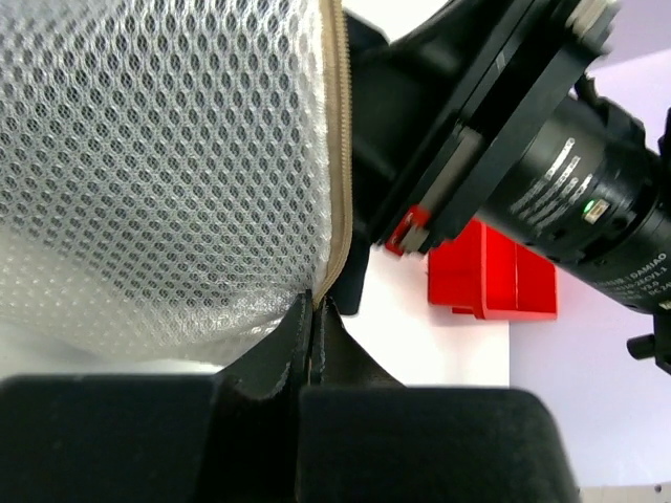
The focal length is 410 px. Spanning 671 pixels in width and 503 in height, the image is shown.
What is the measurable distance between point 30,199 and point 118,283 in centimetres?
4.0

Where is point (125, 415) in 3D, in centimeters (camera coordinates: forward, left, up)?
(3.2, 1.7, -1.3)

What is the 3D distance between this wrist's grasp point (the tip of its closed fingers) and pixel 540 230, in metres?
0.09

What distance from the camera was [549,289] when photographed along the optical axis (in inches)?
31.75

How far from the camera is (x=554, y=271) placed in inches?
31.81

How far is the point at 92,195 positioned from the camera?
0.12 metres

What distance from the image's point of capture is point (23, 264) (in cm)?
13.8

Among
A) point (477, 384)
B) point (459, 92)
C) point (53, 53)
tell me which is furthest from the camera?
point (477, 384)

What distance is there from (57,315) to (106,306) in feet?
0.07

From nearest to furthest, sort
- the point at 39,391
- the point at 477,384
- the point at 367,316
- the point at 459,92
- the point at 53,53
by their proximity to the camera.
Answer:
the point at 39,391, the point at 53,53, the point at 459,92, the point at 367,316, the point at 477,384

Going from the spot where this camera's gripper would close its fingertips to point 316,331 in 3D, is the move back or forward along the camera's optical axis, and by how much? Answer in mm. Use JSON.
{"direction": "back", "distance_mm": 42}

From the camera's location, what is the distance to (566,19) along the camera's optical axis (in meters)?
0.11

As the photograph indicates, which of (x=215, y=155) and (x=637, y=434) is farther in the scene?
(x=637, y=434)

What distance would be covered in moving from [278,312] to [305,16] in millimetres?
97

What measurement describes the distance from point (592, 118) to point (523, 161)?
31mm

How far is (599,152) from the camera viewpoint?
13.9 cm

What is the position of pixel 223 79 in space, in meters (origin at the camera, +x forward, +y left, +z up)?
(0.096, 0.026, 0.041)

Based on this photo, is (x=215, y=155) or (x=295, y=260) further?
(x=295, y=260)

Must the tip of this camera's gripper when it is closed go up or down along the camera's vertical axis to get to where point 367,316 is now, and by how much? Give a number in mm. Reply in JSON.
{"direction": "down", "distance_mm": 47}

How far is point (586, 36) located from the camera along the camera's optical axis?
0.11 m

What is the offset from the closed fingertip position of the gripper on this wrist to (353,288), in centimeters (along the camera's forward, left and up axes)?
(2.9, -1.4, 0.3)

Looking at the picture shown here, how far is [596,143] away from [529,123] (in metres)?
0.04

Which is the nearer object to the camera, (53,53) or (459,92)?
(53,53)

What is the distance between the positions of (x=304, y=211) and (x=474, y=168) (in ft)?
0.18

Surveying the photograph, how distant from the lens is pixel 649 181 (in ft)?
0.47

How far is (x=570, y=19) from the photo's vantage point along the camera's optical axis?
4.24 inches

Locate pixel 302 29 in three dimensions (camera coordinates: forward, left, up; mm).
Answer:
(90, 7, 50)
